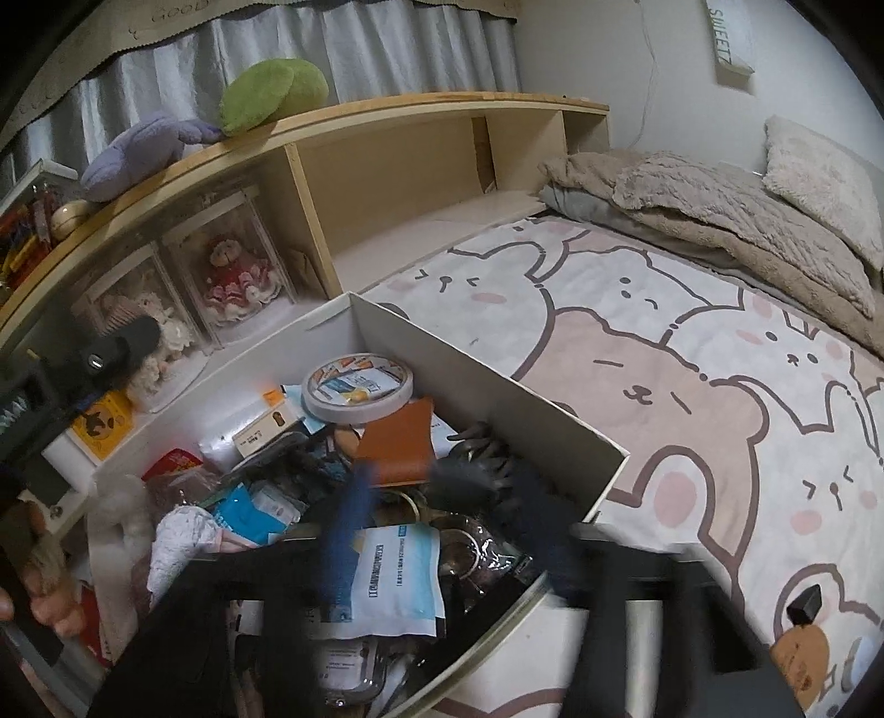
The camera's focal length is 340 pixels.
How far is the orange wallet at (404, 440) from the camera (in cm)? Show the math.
True span ≈ 4.4 cm
Endpoints: (359, 442), (431, 440)
Apparent span = √((431 − 359)² + (442 − 440)²) = 72 px
Distance from the camera = focal length × true span / apparent span = 340 × 4.4 / 72 = 20.8 cm
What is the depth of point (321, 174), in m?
0.594
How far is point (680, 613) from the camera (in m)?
0.046
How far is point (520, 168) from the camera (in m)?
0.820
